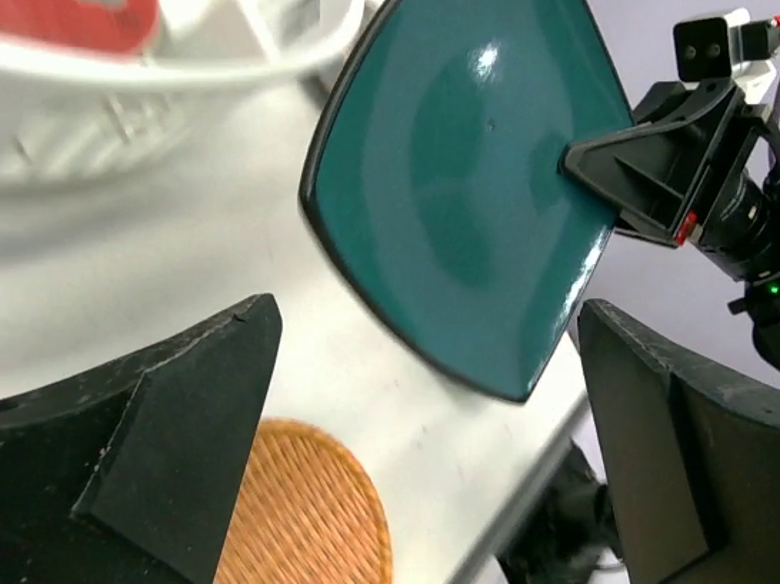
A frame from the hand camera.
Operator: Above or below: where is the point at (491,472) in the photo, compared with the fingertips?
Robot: below
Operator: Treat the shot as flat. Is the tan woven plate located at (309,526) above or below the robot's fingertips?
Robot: below
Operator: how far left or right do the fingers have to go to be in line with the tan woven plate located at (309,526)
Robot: left by 3.4 inches
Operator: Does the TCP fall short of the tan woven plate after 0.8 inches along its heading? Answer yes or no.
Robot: no
